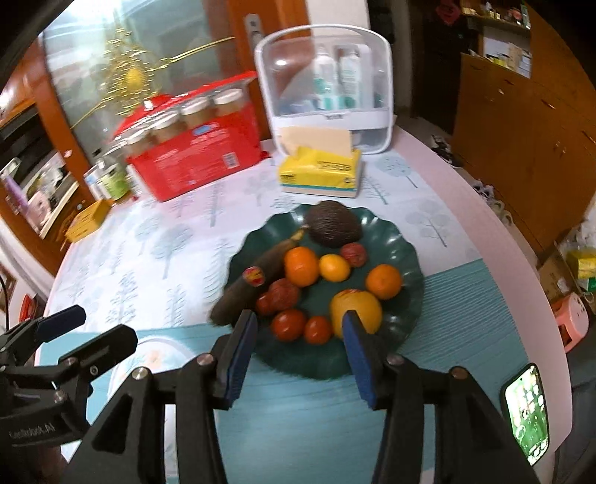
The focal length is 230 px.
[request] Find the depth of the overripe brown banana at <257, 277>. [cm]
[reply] approx. 25.5 cm
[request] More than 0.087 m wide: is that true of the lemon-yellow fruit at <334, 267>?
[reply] no
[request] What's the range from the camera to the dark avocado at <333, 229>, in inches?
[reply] approx. 10.6 in
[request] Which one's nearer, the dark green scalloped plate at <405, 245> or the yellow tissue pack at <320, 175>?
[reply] the dark green scalloped plate
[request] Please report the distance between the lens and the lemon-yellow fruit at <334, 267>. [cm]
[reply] approx. 25.0 cm
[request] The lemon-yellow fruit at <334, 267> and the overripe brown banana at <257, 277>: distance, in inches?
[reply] approx. 3.4 in
